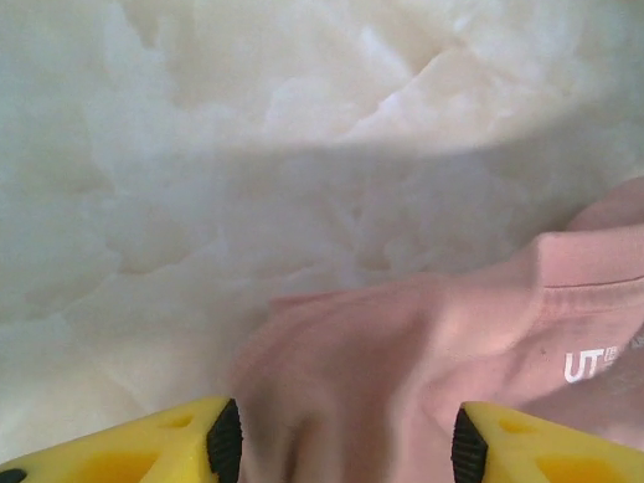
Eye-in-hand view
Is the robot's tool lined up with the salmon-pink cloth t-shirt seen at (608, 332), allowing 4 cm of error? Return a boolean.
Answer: false
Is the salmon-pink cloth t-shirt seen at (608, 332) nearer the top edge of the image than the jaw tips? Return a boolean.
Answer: true
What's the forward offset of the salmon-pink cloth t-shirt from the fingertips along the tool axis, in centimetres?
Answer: 6 cm
